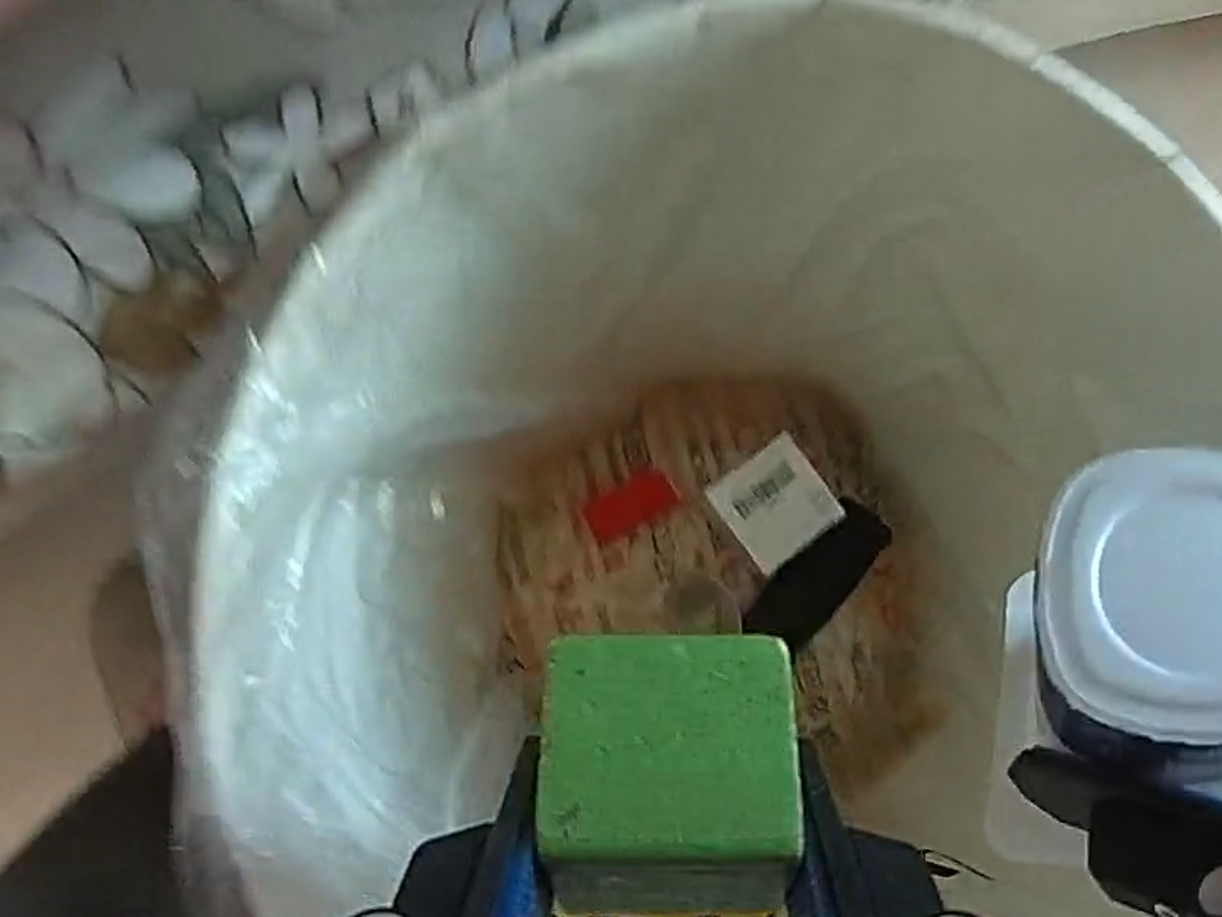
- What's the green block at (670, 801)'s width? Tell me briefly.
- Edge to edge, the green block at (670, 801) spans 3.0 cm.
